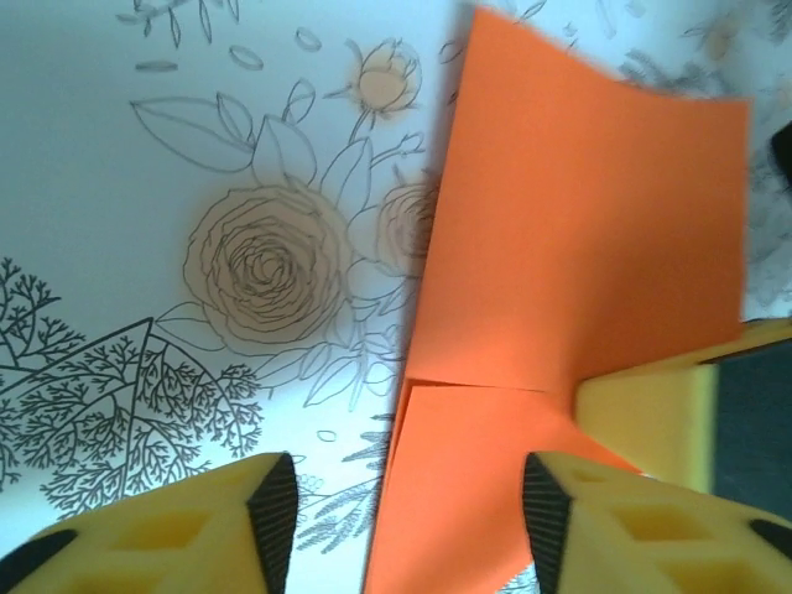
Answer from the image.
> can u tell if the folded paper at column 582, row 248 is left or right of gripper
right
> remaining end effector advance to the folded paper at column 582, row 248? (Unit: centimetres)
about 7.5 centimetres
